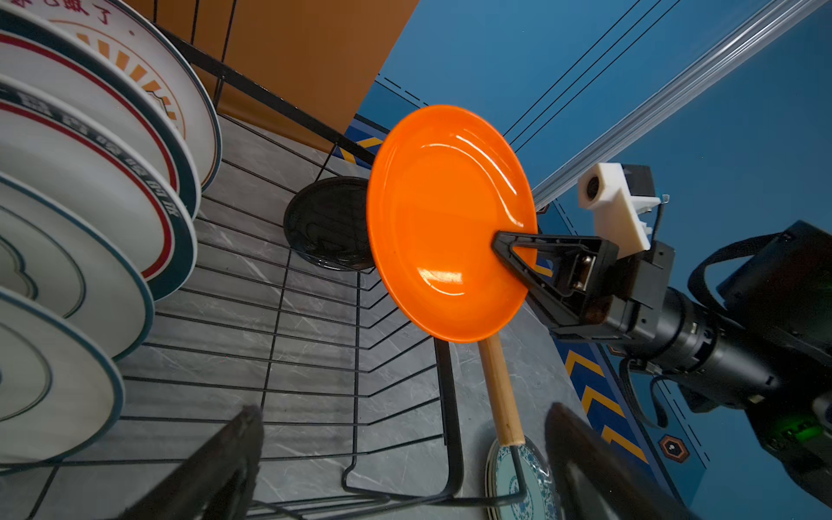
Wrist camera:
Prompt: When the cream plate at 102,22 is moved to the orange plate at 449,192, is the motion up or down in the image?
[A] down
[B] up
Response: A

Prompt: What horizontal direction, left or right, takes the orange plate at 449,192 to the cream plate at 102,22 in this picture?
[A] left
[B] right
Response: A

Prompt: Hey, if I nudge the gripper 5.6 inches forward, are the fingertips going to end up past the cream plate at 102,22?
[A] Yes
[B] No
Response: B

